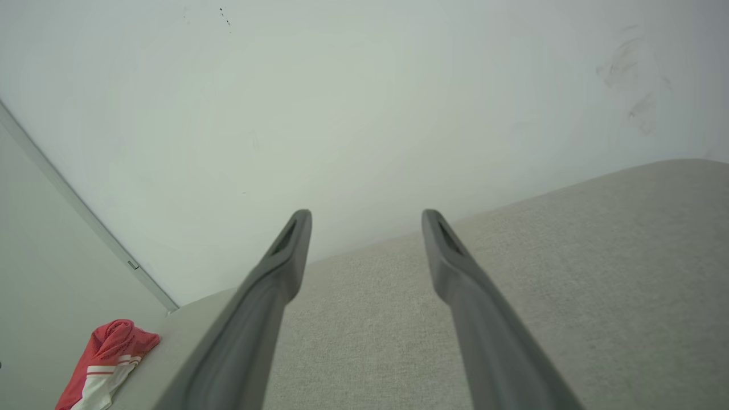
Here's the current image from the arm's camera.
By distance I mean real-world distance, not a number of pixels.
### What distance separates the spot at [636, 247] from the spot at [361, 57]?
511 millimeters

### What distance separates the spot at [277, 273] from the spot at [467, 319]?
53 millimeters

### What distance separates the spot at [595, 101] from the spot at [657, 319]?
455 millimeters

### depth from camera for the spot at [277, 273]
79 millimeters

